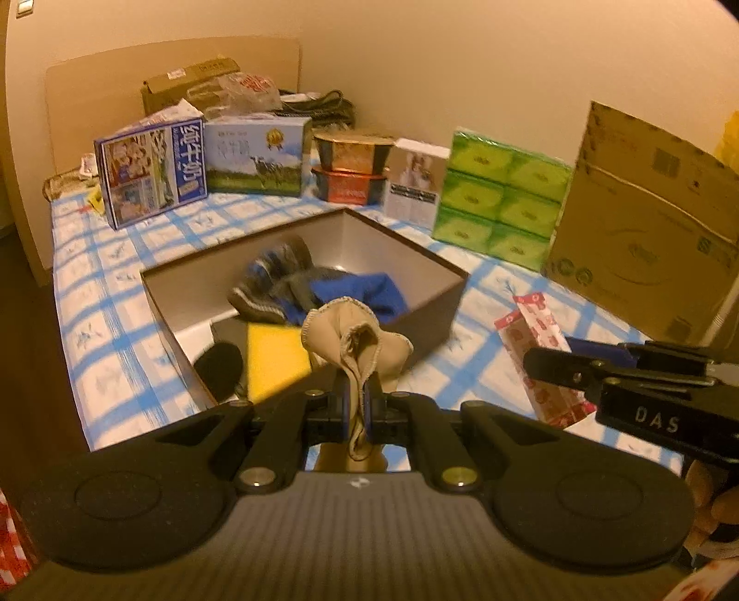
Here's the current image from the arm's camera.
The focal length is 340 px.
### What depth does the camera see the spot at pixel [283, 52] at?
150.0 centimeters

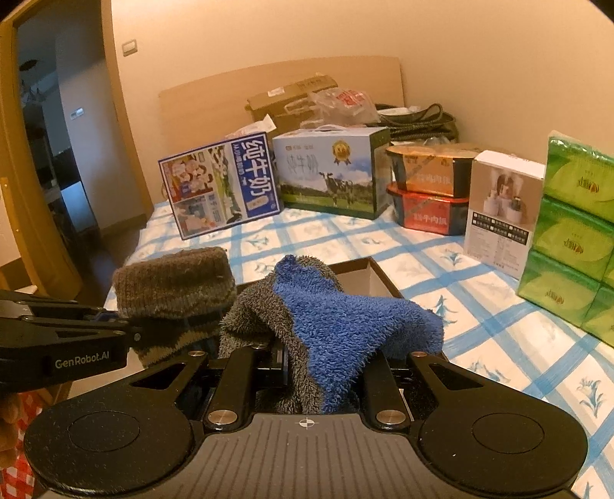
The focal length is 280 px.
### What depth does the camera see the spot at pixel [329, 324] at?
9.3 centimeters

